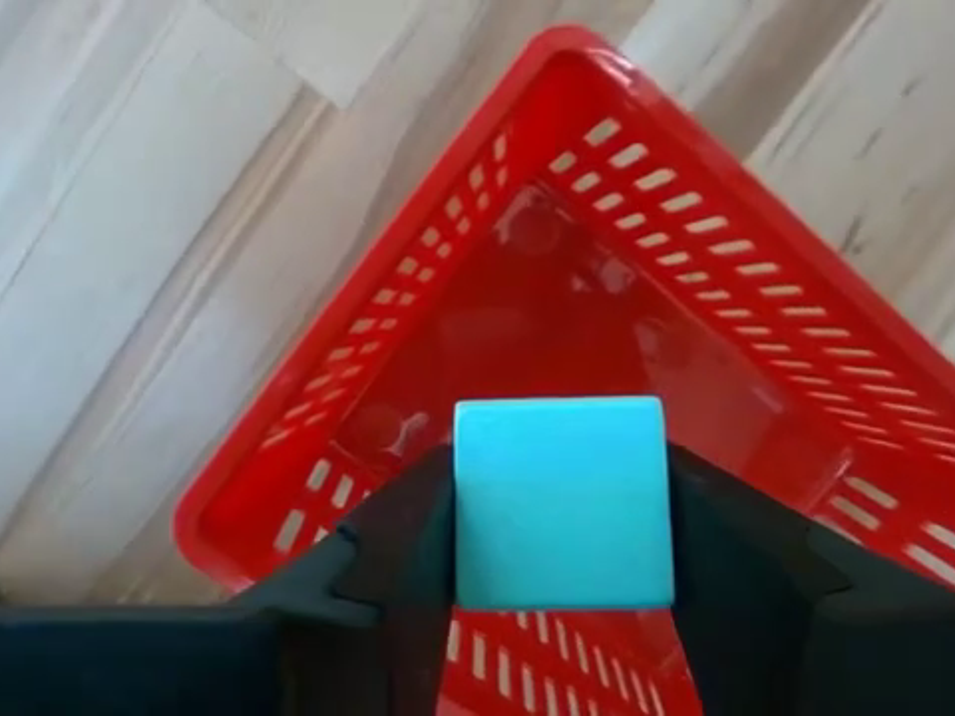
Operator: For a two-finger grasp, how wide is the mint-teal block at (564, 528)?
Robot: 2.9 centimeters
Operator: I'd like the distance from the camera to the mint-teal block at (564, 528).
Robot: 8.7 centimeters
